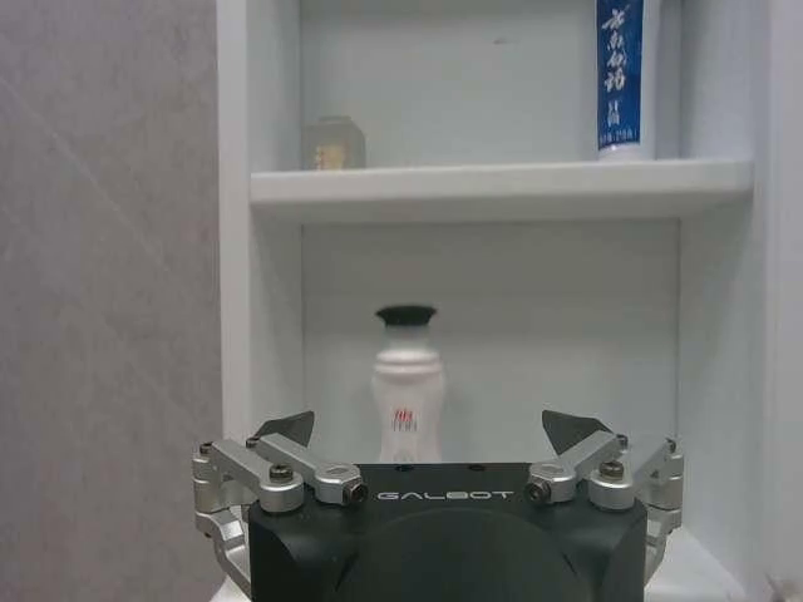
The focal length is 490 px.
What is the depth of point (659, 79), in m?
0.311
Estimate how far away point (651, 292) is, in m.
0.331
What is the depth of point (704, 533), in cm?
28.8
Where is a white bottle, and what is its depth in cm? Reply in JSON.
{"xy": [408, 383], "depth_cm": 27.6}
